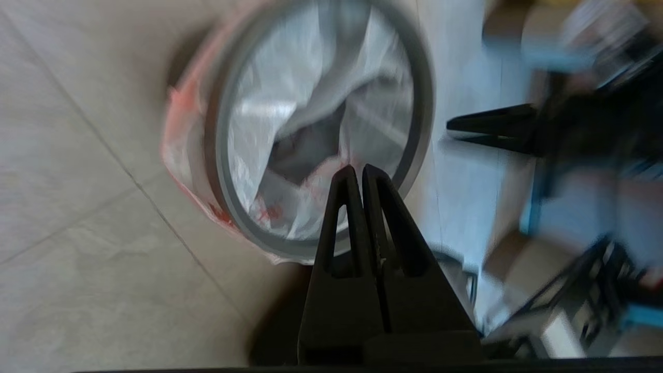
Of point column 296, row 209 and the lined bin at pixel column 219, row 156, the camera is closer to the lined bin at pixel column 219, row 156.
The real-world distance between point column 129, row 145 and the lined bin at pixel column 219, row 156 is approximately 29.8 cm.
The depth of point column 129, row 145 is 46.8 cm.
The depth of point column 81, row 119 is 42.5 cm.
distance from point column 217, row 299 to point column 328, row 61 is roughly 51.9 cm
With point column 337, row 149 set to zero depth, point column 217, row 299 sits at 21.2 cm.
Between point column 328, row 61 and point column 43, row 72, the greater distance from the camera belongs to point column 43, row 72.
The vector from point column 81, row 119 to point column 337, row 149 has a length of 32.9 cm.
